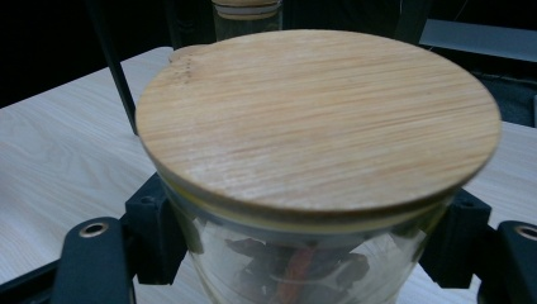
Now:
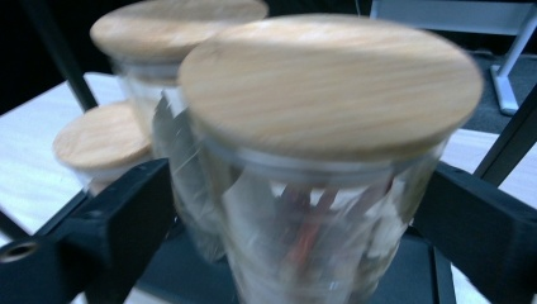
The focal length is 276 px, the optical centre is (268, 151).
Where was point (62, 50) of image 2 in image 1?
[173, 14]
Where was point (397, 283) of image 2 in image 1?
hidden
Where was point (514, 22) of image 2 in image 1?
out of view
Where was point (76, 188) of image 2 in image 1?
hidden
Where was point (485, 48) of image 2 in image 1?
[532, 78]
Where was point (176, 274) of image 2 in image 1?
hidden
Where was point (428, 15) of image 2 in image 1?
[470, 39]
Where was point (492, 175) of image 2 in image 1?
hidden
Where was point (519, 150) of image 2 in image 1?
hidden
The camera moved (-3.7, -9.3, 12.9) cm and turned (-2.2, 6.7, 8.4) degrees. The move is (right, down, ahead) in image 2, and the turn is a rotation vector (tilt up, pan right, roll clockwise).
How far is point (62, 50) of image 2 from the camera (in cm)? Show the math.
In image 1: (173, 14)
Lens distortion: small
Corrected for the turn = (173, 14) rotated by (2.2, -6.7, -8.4) degrees = (111, 12)
Parallax in x = 111 - 62 = 49 px
Pixels from centre = 111 - 268 = -157 px
Depth = (focal length * move right - pixels from centre * move ahead) / parallax = (276 * (-3.7) - (-157) * 12.9) / 49 = (-1021.2 - (-2025.3)) / 49 = 1004.1 / 49 = 20.5 cm
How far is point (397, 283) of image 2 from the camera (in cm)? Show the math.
In image 1: hidden, so can't triangulate
Depth by eye: about 17.3 cm
